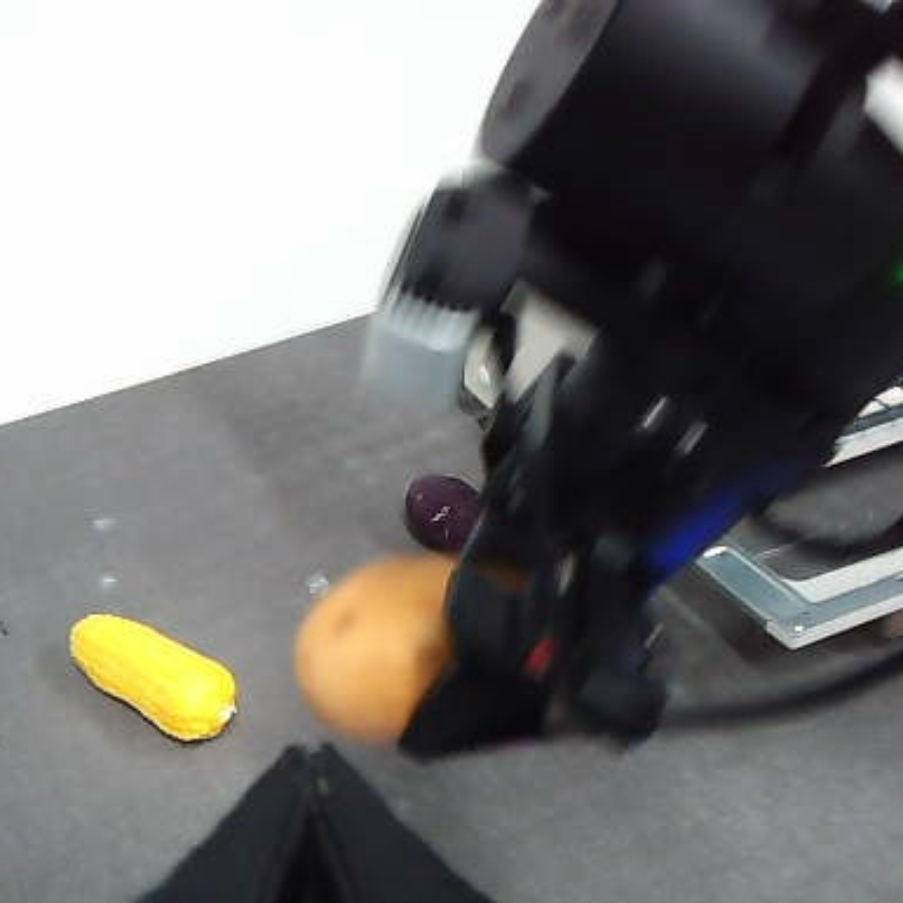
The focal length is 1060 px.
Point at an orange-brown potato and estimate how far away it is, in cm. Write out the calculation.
Position in the image: (371, 643)
Opposite edges: (370, 739), (375, 561)
Apparent size = sqrt((375 - 370)^2 + (739 - 561)^2) = 178 px
Actual size ≈ 6.1 cm
Distance = focal length * actual size / apparent size = 1060 * 6.1 / 178 = 36.3 cm
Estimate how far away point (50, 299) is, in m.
0.880
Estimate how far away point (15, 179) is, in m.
0.818
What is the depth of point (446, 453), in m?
0.810
